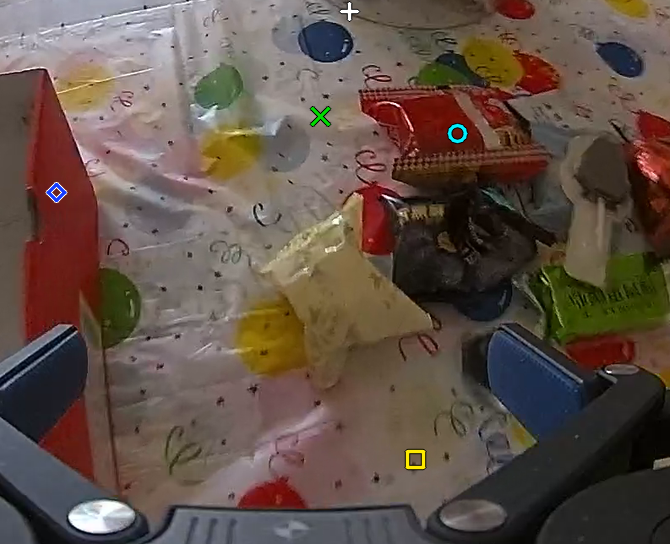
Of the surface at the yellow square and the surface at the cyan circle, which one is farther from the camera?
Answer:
The surface at the cyan circle.
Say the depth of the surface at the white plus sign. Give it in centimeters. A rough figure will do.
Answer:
50 centimeters.
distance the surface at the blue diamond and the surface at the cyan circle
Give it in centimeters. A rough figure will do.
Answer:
22 centimeters.
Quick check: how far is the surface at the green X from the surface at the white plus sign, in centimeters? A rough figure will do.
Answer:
13 centimeters.
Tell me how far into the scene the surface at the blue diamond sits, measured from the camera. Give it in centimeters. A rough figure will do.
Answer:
28 centimeters.
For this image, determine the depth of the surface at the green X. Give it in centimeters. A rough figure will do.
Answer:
42 centimeters.
